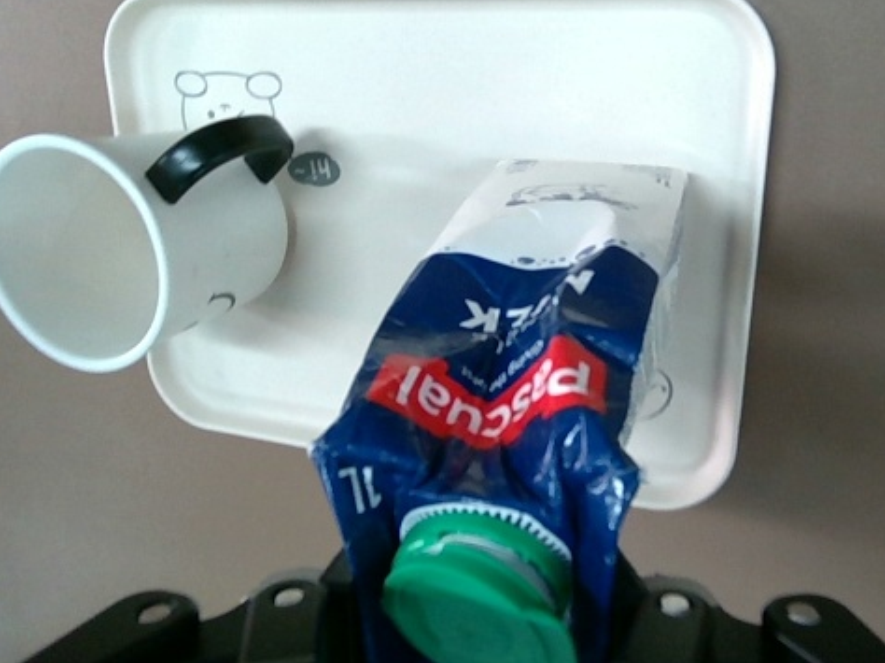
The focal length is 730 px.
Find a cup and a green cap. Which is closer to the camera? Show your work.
Cup: at (114, 239), depth ≈ 34.4 cm
Green cap: at (480, 585), depth ≈ 10.6 cm
Compare the depths: 10.6 < 34.4
Answer: green cap
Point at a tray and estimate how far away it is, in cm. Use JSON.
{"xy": [406, 88], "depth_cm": 31.7}
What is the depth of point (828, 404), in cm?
30.2
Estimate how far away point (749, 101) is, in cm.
27.8
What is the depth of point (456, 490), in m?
0.11
